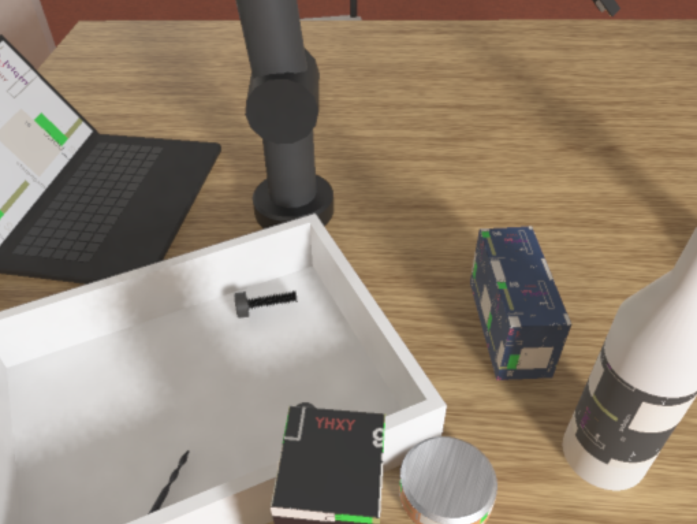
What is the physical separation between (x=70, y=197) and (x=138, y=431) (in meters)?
0.42

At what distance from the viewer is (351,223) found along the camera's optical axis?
2.857 ft

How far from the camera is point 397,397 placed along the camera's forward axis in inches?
25.87

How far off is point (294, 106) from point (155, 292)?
0.874ft

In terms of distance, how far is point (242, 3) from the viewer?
661 mm

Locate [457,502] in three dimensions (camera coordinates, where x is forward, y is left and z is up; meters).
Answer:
(0.550, -0.093, -0.207)

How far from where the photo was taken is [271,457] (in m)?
0.61

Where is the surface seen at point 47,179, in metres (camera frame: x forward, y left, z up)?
(0.911, 0.443, 0.120)

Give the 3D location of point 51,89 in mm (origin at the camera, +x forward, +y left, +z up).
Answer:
(970, 465, 269)

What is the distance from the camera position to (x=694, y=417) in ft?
2.13

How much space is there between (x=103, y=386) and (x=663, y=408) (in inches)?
21.23

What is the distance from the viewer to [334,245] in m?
0.73

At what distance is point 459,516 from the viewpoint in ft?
1.77

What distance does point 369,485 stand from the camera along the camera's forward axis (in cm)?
36.1

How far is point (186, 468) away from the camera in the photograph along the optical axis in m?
0.61
